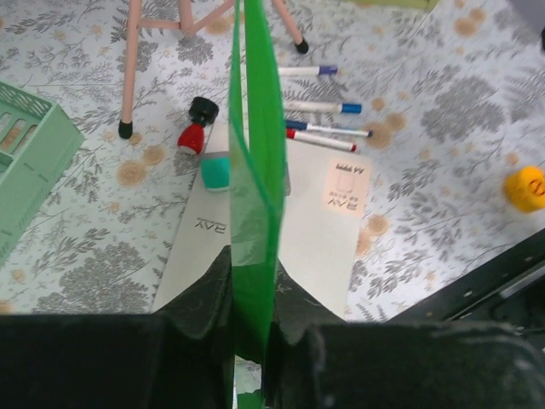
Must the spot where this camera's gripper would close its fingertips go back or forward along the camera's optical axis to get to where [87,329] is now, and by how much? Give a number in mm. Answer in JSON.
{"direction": "back", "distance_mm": 116}

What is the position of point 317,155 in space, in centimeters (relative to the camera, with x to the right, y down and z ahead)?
(6.4, -7.1, 53.7)

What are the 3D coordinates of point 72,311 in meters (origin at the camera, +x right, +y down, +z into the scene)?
(-0.250, 0.134, 0.443)

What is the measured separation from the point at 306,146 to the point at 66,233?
0.354 m

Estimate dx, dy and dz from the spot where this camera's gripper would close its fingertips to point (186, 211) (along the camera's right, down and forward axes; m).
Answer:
(-0.109, -0.010, 0.347)

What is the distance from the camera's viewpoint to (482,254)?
52.5 centimetres

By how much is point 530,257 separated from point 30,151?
68.0cm

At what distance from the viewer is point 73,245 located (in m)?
0.467

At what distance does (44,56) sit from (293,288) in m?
0.632

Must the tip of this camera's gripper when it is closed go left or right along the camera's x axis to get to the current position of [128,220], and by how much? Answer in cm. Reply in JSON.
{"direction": "left", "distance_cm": 18.6}

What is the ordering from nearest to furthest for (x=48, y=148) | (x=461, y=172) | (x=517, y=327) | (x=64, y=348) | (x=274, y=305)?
(x=64, y=348) → (x=274, y=305) → (x=48, y=148) → (x=517, y=327) → (x=461, y=172)

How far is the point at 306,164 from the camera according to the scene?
528mm

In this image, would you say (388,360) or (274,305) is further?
(274,305)

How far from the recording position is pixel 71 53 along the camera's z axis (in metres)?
0.557

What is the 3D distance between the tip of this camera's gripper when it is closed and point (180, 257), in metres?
0.348

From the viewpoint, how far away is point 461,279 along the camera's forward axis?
51.3 centimetres

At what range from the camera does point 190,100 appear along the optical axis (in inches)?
21.72

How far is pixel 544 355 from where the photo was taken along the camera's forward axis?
0.487 meters

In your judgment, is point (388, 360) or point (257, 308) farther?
point (257, 308)

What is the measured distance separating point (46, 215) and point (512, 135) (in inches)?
27.67

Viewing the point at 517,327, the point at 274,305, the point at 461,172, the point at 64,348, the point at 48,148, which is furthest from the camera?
the point at 461,172

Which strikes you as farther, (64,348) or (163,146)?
(163,146)

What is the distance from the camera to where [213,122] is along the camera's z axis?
0.532 meters

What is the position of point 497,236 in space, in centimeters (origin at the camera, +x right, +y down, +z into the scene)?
(32.2, 4.6, 53.7)

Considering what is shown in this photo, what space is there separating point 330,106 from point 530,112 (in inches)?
13.10

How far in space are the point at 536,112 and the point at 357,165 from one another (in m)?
0.333

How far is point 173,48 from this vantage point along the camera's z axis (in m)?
0.578
